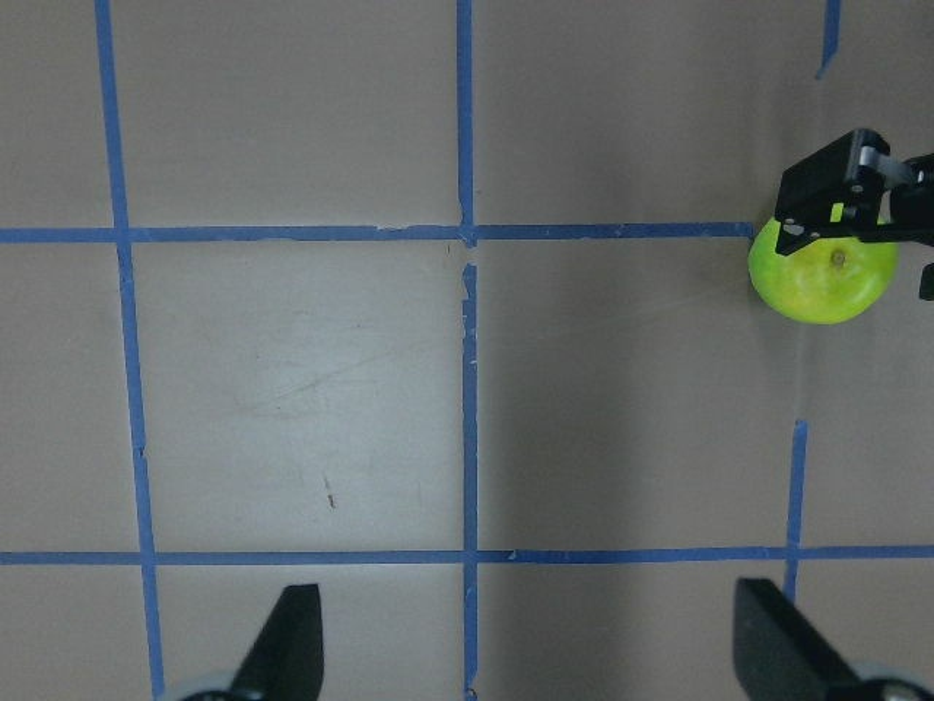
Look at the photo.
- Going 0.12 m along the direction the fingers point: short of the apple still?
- Yep.
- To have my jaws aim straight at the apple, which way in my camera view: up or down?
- Up.
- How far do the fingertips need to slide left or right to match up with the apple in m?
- 0.199 m to the right.
